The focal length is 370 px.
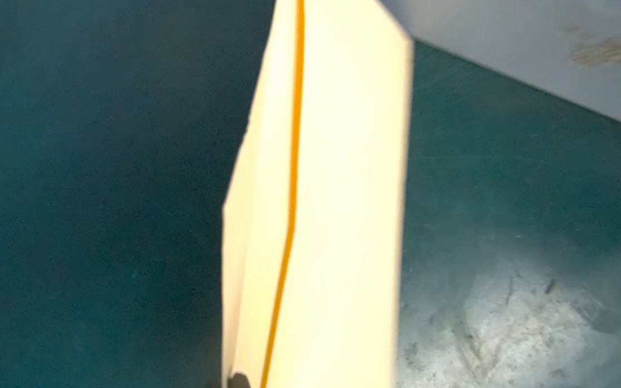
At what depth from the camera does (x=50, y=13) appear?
194 millimetres

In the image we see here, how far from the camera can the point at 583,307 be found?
9.20 inches

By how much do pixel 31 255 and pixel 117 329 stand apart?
6.4 cm

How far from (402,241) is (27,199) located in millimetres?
214

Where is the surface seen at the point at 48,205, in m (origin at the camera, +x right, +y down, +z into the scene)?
(-0.152, 0.007, 0.189)

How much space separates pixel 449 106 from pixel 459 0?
5.9 centimetres

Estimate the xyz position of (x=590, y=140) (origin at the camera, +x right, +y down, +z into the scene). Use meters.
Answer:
(0.145, -0.029, 0.239)

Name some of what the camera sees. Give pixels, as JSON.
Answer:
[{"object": "envelope", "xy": [327, 186]}]

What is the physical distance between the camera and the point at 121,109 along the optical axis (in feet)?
0.65

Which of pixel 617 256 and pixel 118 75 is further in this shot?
pixel 617 256

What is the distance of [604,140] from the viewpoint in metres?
0.24

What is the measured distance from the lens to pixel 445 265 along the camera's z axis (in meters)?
0.22

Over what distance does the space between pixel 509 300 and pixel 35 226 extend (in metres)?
0.26

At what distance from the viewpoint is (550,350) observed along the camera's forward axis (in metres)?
0.23

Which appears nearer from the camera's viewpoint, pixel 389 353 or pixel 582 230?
pixel 389 353

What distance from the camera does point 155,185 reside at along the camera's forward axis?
0.20 m

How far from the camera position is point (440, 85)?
0.23m

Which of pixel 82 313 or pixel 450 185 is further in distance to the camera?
pixel 450 185
